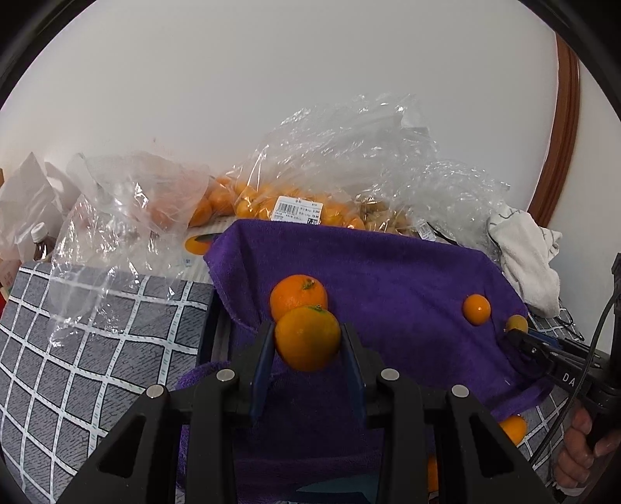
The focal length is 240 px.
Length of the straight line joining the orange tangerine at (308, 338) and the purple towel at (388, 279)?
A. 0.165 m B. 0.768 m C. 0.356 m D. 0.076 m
A
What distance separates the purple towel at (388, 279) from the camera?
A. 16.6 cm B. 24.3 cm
B
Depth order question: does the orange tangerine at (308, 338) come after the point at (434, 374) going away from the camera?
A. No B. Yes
A
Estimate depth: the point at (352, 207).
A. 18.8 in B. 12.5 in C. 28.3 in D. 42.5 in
B
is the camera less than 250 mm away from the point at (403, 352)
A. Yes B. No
A
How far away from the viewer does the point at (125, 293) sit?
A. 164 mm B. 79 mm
A
